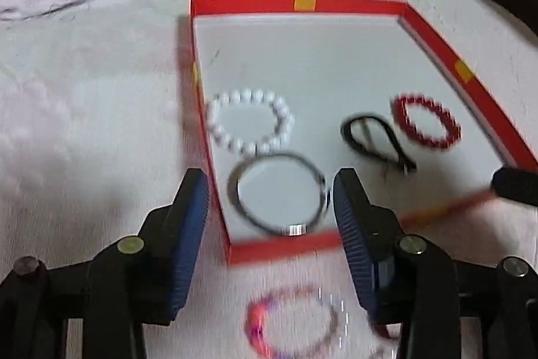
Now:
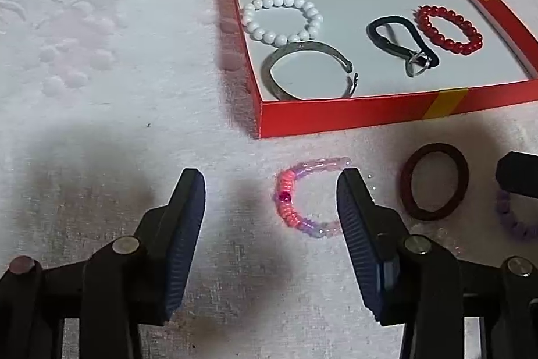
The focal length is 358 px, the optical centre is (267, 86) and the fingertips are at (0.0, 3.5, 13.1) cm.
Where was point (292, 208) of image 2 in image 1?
[264, 341]
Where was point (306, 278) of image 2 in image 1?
out of view
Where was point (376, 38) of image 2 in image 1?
[351, 141]
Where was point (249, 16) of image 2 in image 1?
[214, 115]
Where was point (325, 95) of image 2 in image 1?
[295, 218]
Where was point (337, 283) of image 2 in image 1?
out of view
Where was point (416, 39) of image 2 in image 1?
[392, 141]
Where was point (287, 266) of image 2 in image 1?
out of view
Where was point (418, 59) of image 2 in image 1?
[395, 165]
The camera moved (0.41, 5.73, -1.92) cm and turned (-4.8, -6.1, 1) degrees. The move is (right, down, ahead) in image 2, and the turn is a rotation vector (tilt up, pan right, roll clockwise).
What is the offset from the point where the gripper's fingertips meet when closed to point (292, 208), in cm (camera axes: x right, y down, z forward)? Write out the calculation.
In image 1: (264, 341)
Lens distortion: too large to triangulate
Depth by eye ~ 18.5 cm
Right of the camera ~ 1.3 cm
Down from the camera ~ 6.6 cm
From the fingertips = (right, down, depth) - fingertips = (1.3, 6.6, 18.5) - (0.0, 3.5, 13.1) = (1.3, 3.1, 5.4) cm
Between the fingers? no
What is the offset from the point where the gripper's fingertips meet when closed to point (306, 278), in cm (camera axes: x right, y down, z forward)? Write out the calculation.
In image 1: out of view, so can't triangulate
Depth by eye ~ 15.9 cm
Right of the camera ~ 1.9 cm
Down from the camera ~ 9.6 cm
From the fingertips = (right, down, depth) - fingertips = (1.9, 9.6, 15.9) - (0.0, 3.5, 13.1) = (1.9, 6.1, 2.8) cm
Between the fingers? no
